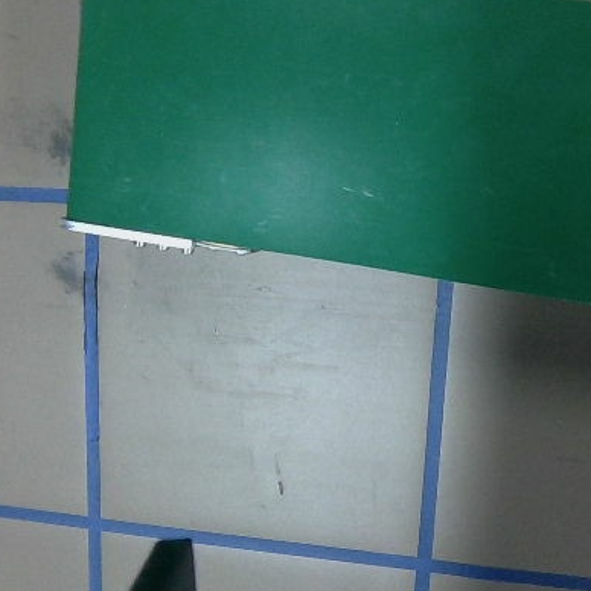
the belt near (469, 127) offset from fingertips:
Right 50 millimeters; up 124 millimeters; forward 222 millimeters.
